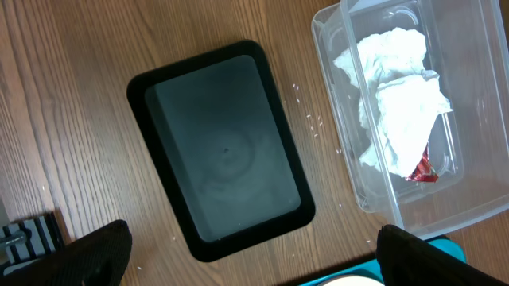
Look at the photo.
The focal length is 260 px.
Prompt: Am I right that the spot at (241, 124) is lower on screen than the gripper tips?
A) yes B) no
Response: B)

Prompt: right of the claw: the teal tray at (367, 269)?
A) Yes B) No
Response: A)

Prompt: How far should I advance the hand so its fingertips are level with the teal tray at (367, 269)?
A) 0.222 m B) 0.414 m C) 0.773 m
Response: A)

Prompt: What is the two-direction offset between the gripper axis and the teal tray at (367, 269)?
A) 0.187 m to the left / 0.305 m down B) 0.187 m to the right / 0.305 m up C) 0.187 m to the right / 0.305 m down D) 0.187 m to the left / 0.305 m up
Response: C)

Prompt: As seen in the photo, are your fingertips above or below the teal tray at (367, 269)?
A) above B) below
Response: A)

